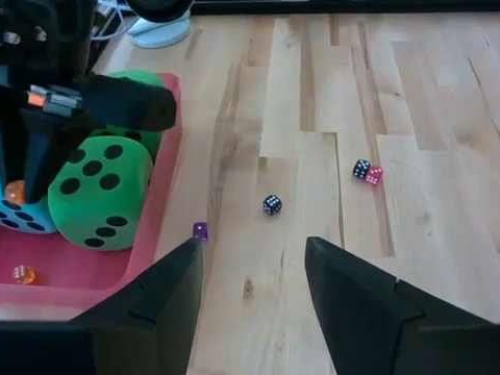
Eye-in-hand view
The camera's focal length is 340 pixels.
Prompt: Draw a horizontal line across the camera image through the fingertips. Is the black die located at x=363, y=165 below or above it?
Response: Above

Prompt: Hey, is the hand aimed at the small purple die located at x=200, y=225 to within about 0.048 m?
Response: No

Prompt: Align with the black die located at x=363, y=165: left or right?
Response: Right

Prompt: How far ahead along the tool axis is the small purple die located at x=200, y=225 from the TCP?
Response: 0.194 m

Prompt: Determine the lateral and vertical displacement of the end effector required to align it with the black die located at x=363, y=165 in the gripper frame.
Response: Right 0.130 m, down 0.038 m

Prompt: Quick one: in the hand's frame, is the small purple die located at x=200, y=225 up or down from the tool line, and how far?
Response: Down 0.085 m

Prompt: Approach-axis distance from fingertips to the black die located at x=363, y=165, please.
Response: 0.239 m

